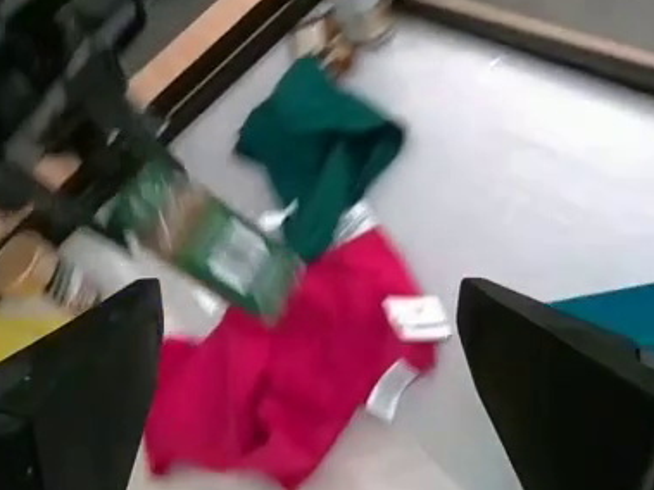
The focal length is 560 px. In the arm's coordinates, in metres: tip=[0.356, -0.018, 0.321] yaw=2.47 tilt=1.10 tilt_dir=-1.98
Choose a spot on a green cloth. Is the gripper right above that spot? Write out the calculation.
Green cloth: pixel (325, 149)
Spot straight below the gripper: below the image
Offset right in the image ≈ -0.088 m
Offset up in the image ≈ 0.327 m
Image right, in the arm's axes = (cos(yaw), sin(yaw)) = (cos(2.47), sin(2.47)) = (-0.783, 0.622)
Image up, in the arm's axes = (-sin(yaw), cos(yaw)) = (-0.622, -0.783)
Move = offset right × image right + offset up × image up = -0.088 × (-0.783, 0.622) + 0.327 × (-0.622, -0.783) = (-0.134, -0.311) m
Target = tip + move = (0.356, -0.018) + (-0.134, -0.311) = (0.222, -0.329) m
Distance to move = √((-0.134)² + (-0.311)²) = 0.339 m
Lined up (within 0.02 m)? 0.339 ≥ 0.02, so no
